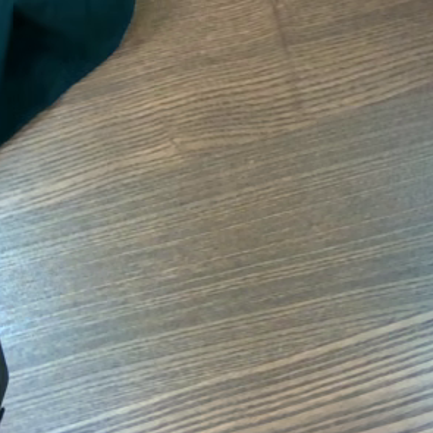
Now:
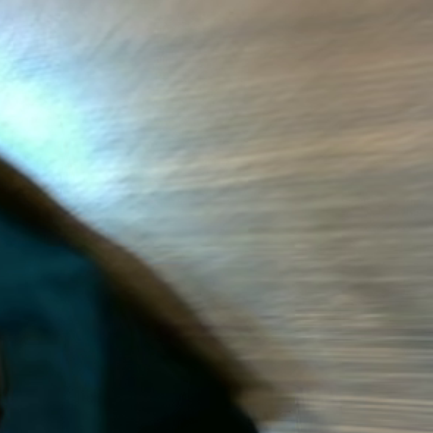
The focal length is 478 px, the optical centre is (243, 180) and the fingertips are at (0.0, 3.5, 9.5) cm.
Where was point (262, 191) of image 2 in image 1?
[83, 200]
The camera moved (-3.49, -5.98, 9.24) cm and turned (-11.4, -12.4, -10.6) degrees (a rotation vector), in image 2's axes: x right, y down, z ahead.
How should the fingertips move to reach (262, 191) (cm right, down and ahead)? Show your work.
In image 1: (83, 200)
Lens distortion: small
Corrected for the turn = (83, 200) rotated by (11.4, 12.4, 10.6) degrees = (198, 86)
Shift in y = 86 - 191 = -105 px
Pixels from centre = 86 - 180 = -94 px
Depth = (focal length × move down - pixels from centre × move ahead) / shift = (478 × (-5.98) - (-94) × 9.24) / (-105) = (-2858.44 - (-868.56)) / (-105) = -1989.88 / (-105) = 19.0 cm
Right of the camera = (x - centre x) × depth / focal length = (262 - 243) × 19.0 / 478 = 0.8 cm
Down from the camera = (y - centre y) × depth / focal length = (191 - 180) × 19.0 / 478 = 0.4 cm
Offset = (right, down, depth) - fingertips = (0.8, 0.4, 19.0) - (0.0, 3.5, 9.5) = (0.8, -3.1, 9.5) cm
Is that point where the fingertips would close? no
